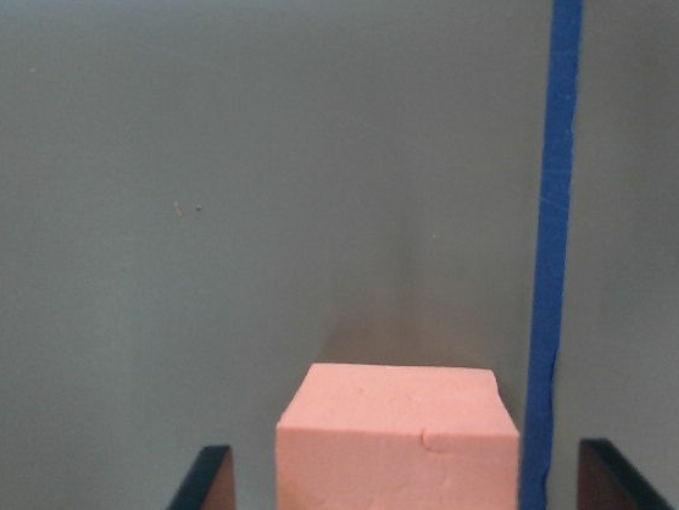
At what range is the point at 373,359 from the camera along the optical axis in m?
0.204

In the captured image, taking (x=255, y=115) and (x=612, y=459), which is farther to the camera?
(x=255, y=115)

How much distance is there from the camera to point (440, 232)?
0.645 ft

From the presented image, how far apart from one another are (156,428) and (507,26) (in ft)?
0.626

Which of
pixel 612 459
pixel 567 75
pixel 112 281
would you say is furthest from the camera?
pixel 112 281

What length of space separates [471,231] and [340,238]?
46 millimetres

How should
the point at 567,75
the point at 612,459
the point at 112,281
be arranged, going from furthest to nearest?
1. the point at 112,281
2. the point at 567,75
3. the point at 612,459

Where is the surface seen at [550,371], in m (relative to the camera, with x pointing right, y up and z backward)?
(0.074, -0.041, -0.197)

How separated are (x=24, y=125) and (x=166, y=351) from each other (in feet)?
0.318

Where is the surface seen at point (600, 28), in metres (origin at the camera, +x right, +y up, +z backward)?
(0.087, 0.075, -0.184)

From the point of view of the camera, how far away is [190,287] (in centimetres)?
20.8

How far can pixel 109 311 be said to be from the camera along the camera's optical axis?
0.698 ft

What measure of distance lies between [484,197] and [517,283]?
0.106 ft

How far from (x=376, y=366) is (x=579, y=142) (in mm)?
104

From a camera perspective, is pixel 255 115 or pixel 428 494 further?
pixel 255 115

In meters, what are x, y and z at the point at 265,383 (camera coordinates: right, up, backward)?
(-0.027, -0.047, -0.210)

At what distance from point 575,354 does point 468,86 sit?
10.0 cm

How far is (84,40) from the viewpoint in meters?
0.202

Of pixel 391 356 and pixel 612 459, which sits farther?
pixel 391 356

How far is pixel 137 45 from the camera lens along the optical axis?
0.201 metres

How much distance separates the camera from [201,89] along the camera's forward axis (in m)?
0.200

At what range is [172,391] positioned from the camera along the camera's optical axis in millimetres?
213

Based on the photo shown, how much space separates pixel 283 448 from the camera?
0.145 metres
